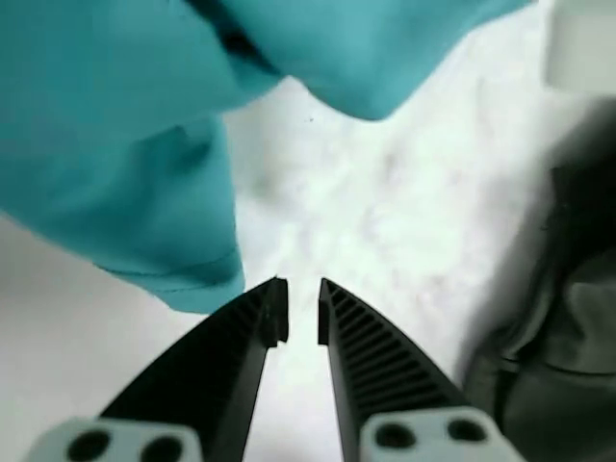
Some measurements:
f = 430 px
Q1. For this image, is the camera closer to pixel (408, 184) or not, when compared with pixel (148, 178)?
A1. no

Q2. For this image, is the camera closer to pixel (329, 62) or not, when compared with pixel (564, 43)?
A2. yes

Q3. For this image, is the camera closer to pixel (225, 63) or not, when compared with pixel (407, 285)?
A3. yes

Q4. Can you tell how far pixel (378, 439) is from the camera?
A4. 0.073 m

Q5. Please estimate how far pixel (407, 285) lies from pixel (148, 178).
A5. 0.096 m

Q6. Based on this photo, what's the distance between pixel (378, 439) and pixel (329, 62)?
A6. 0.061 m

